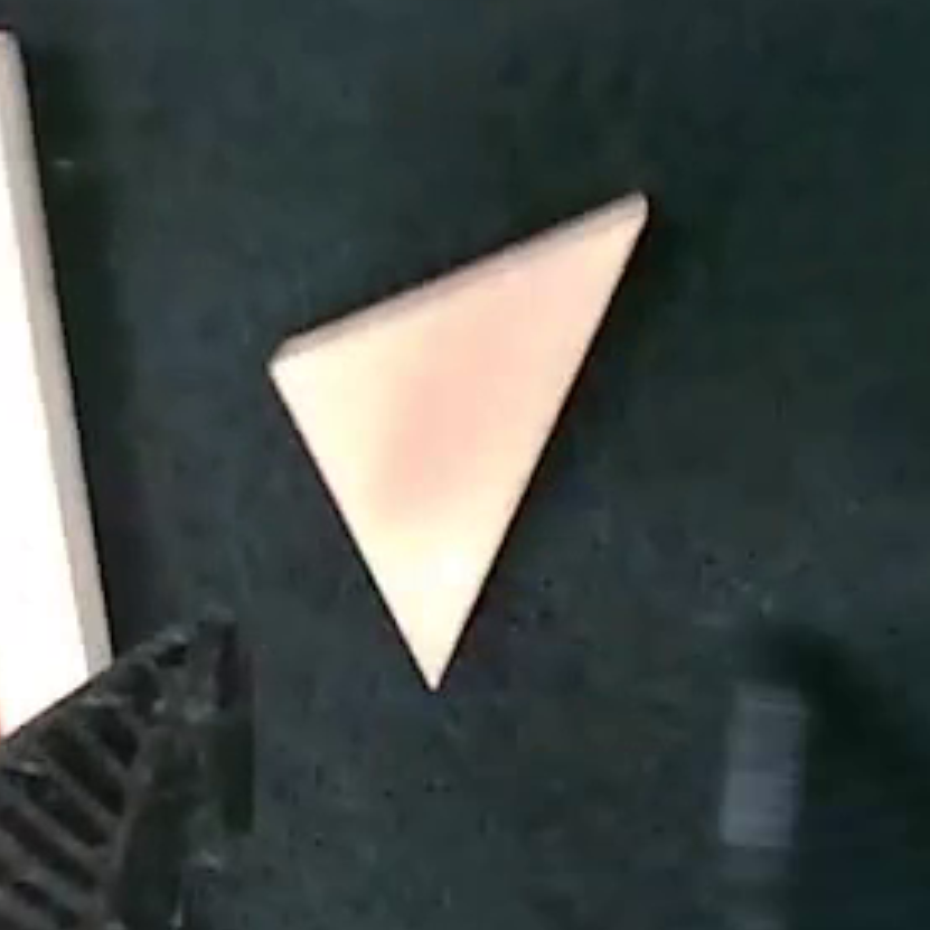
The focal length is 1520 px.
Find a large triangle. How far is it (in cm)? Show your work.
Location: (424, 397)
Edge pixels: (298, 337), (544, 446)
Apparent size = √((544 − 298)² + (446 − 337)²) = 269 px
Physical size ≈ 2.4 cm
Distance from the camera = focal length × physical size / apparent size = 1520 × 2.4 / 269 = 13.6 cm
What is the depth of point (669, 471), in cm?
13.9
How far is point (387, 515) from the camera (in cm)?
14.0
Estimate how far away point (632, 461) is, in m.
0.138
